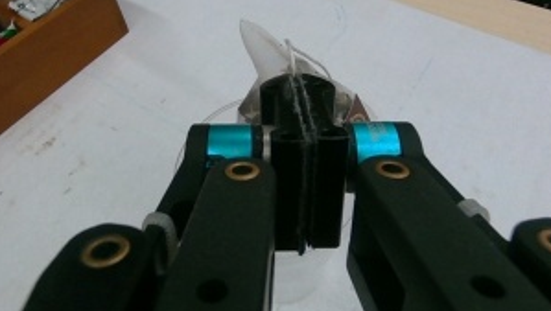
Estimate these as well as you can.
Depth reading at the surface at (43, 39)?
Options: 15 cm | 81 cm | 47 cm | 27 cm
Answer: 27 cm
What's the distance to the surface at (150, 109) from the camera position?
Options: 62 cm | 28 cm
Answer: 28 cm
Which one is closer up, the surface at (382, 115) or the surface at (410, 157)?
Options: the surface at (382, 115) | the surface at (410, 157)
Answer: the surface at (410, 157)
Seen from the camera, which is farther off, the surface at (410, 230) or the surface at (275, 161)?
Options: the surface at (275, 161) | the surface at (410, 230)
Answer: the surface at (275, 161)
